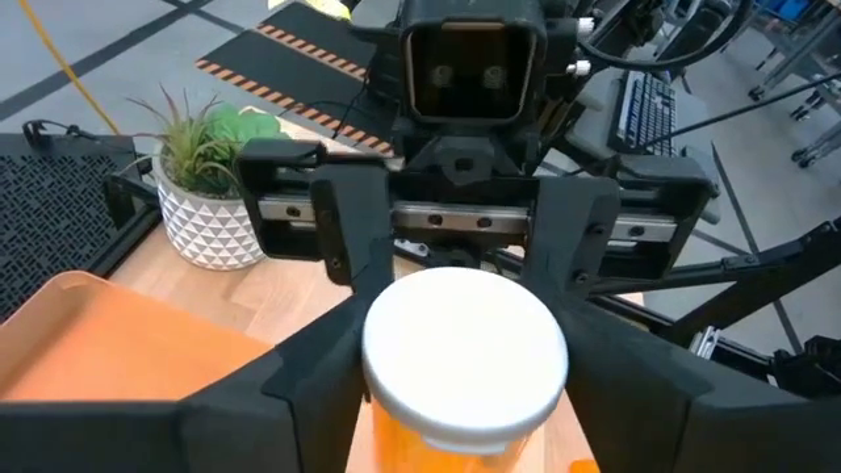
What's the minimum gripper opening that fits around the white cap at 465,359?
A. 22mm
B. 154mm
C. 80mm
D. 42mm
D. 42mm

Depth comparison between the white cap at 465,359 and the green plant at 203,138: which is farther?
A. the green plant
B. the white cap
A. the green plant

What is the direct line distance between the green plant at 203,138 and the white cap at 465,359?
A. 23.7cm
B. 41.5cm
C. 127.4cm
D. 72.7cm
B. 41.5cm

